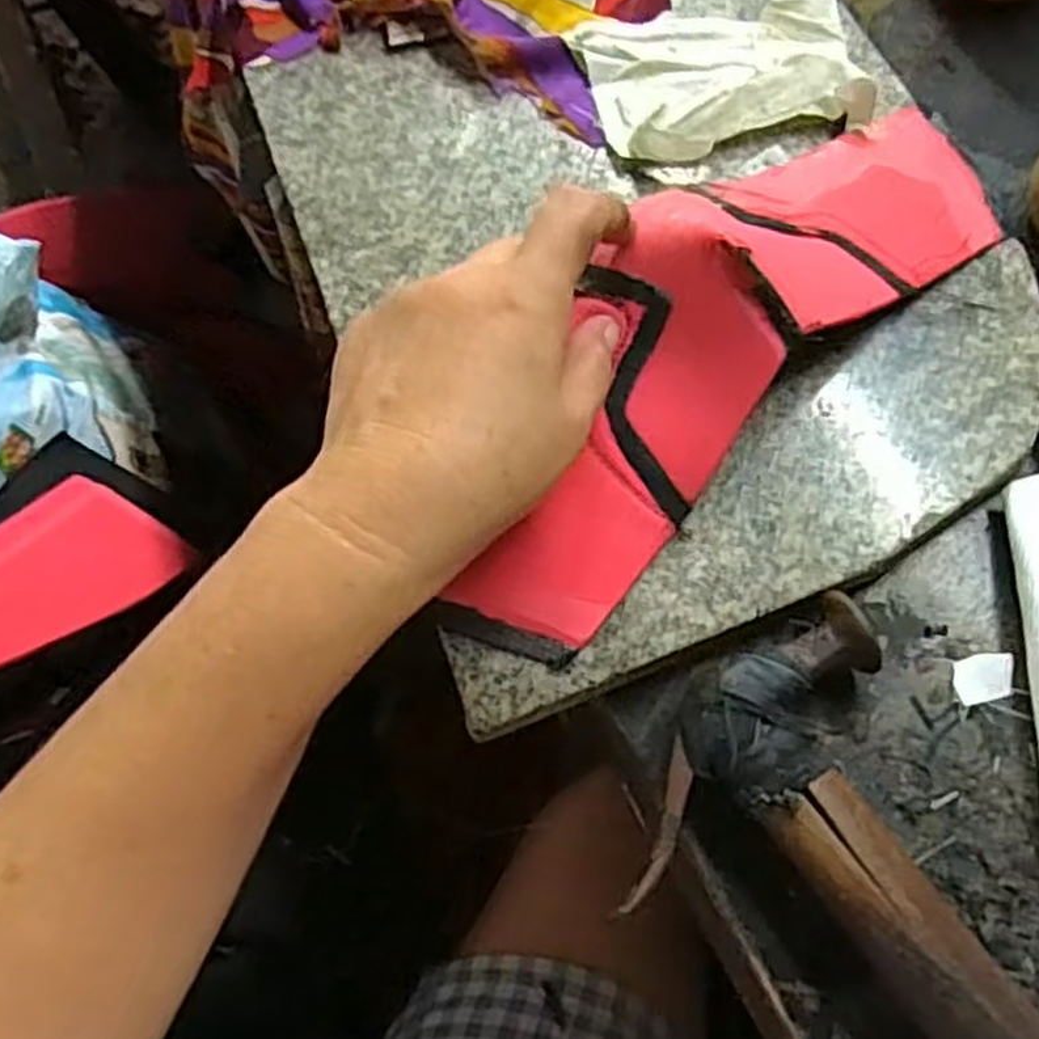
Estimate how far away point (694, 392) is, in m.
0.32
